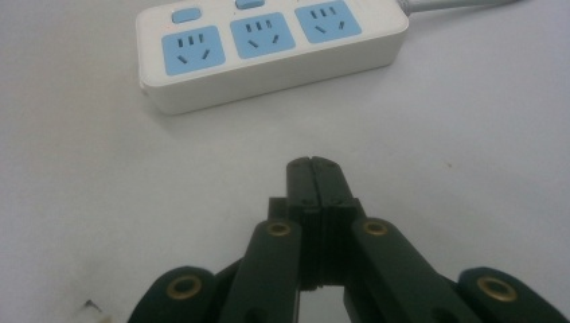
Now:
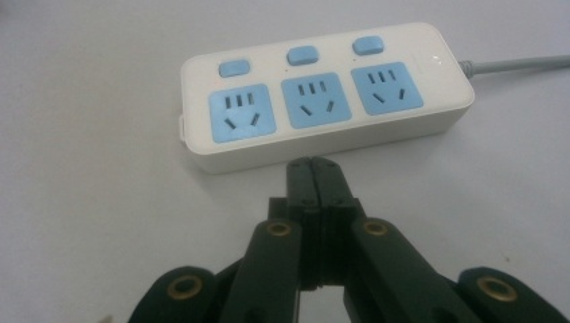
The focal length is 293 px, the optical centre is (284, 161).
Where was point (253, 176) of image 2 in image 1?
[211, 115]
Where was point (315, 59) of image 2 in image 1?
[261, 3]
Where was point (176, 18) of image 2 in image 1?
out of view
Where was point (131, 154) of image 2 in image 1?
[93, 104]
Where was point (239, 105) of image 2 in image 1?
[191, 44]
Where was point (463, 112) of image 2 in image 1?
[401, 41]
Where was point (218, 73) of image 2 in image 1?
[171, 20]
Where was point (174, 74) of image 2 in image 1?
[133, 35]
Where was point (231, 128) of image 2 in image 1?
[184, 63]
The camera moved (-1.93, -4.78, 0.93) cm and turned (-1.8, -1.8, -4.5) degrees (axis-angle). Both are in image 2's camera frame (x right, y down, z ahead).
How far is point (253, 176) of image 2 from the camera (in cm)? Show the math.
Same point in image 1: (211, 115)
Lens distortion: small
Corrected for the turn = (211, 115) rotated by (1.8, 1.8, 4.5) degrees = (224, 101)
Shift in y = 101 - 176 = -75 px
Pixels from centre = 101 - 161 = -60 px
Depth = (focal length * move down - pixels from centre * move ahead) / shift = (293 * (-4.78) - (-60) * 0.93) / (-75) = (-1400.54 - (-55.8)) / (-75) = -1344.74 / (-75) = 17.9 cm
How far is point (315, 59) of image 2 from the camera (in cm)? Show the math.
Same point in image 1: (261, 3)
Lens distortion: small
Corrected for the turn = (261, 3) rotated by (1.8, 1.8, 4.5) degrees = (283, -10)
Shift in y = -10 - 59 = -69 px
Pixels from centre = -10 - 161 = -171 px
Depth = (focal length * move down - pixels from centre * move ahead) / shift = (293 * (-4.78) - (-171) * 0.93) / (-69) = (-1400.54 - (-159.03)) / (-69) = -1241.51 / (-69) = 18.0 cm
